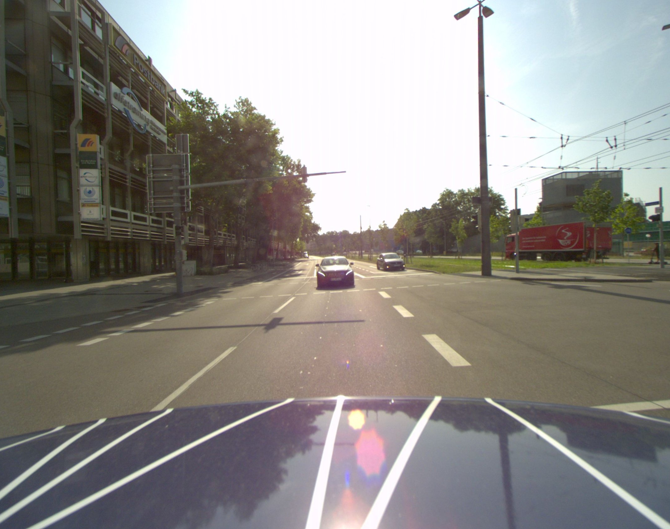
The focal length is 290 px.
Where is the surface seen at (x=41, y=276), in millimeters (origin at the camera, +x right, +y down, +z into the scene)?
(-23655, 942, 23795)

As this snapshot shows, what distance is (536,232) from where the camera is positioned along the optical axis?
2874cm

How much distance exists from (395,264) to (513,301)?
14.0 metres

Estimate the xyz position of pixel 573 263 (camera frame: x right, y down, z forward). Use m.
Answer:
(19.05, -0.08, 22.28)

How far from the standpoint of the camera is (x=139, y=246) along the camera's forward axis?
2674cm

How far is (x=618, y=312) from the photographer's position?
6602 millimetres

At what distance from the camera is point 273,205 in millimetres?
34705

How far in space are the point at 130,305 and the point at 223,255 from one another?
3949 cm

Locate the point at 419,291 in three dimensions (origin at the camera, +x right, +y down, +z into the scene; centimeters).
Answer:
(346, 107, 1151)

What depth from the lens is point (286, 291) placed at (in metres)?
13.9

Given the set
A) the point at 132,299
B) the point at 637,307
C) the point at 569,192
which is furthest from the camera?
the point at 569,192

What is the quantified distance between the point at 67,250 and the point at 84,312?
58.8 feet

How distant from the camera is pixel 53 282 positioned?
20.8m

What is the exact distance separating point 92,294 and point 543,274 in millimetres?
23080

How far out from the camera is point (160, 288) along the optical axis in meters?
16.7

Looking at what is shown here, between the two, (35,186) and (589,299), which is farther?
(35,186)

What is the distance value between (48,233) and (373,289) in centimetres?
1892

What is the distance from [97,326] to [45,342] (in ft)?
5.05

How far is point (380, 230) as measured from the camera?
40.7 metres

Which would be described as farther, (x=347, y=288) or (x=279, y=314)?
(x=347, y=288)

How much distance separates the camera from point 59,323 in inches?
348

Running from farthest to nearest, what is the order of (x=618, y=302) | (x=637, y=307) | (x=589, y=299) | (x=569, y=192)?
(x=569, y=192)
(x=589, y=299)
(x=618, y=302)
(x=637, y=307)
